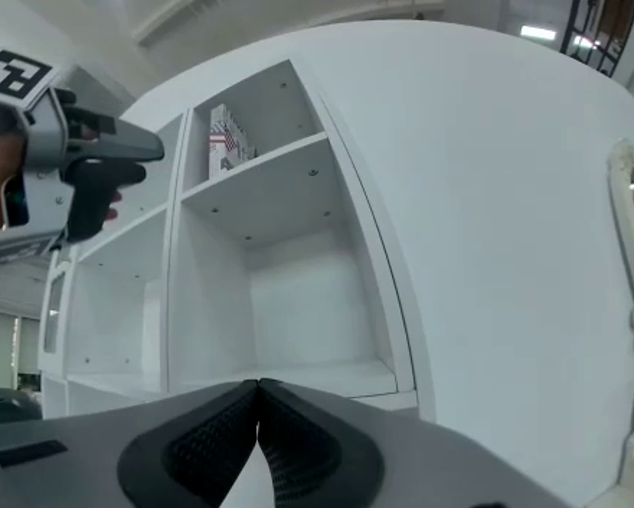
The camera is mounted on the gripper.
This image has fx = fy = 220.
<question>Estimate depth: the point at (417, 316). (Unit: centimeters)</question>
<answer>19.3cm</answer>
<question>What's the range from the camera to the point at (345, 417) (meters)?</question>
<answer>0.068m</answer>
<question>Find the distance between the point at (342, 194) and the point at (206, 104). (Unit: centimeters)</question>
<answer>40.8cm</answer>
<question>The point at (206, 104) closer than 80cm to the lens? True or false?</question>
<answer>true</answer>
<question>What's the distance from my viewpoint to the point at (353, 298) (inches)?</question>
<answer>17.5in</answer>
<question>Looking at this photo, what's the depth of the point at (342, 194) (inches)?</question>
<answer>14.5in</answer>
